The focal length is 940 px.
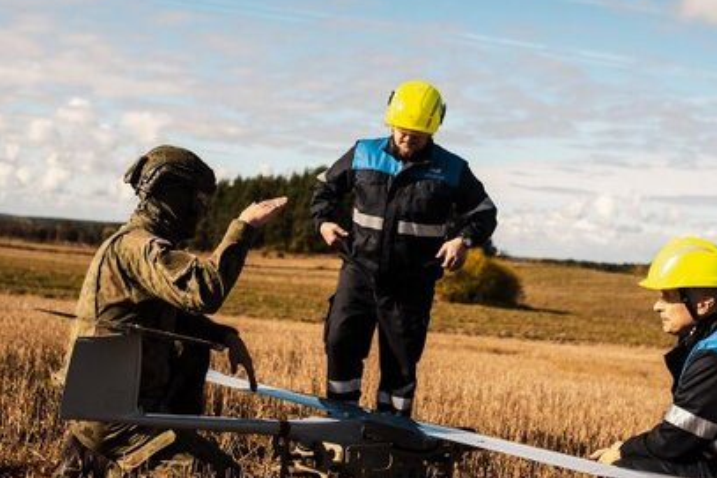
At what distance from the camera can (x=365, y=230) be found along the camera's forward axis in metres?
6.35

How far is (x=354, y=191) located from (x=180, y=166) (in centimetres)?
185

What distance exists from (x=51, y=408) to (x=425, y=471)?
3043mm

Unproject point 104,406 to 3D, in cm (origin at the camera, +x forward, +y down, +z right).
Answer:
(431, 77, -116)

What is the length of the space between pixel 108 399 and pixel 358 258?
242 cm

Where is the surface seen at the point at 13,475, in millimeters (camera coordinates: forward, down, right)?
(5308, 1328, -1939)

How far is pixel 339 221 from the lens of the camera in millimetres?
6794

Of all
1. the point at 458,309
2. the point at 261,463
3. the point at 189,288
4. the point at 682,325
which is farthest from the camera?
the point at 458,309

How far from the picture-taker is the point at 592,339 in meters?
30.9

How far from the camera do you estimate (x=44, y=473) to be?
532 cm

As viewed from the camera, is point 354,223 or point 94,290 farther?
point 354,223

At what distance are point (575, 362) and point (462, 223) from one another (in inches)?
553

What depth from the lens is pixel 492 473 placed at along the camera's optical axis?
627 centimetres

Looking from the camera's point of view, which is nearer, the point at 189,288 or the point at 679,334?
the point at 189,288

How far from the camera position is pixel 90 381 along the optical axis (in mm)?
4255

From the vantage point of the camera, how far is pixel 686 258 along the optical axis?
5.00 meters

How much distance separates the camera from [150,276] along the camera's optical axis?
4504mm

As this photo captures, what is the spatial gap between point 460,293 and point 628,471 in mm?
40718

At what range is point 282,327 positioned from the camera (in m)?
22.1

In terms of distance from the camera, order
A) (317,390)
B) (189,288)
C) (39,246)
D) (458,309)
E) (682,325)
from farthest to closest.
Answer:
1. (39,246)
2. (458,309)
3. (317,390)
4. (682,325)
5. (189,288)

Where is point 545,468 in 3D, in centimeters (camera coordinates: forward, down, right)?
(644, 159, 130)

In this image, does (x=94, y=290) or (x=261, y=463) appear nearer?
(x=94, y=290)

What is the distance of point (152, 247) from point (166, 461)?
1.13 metres
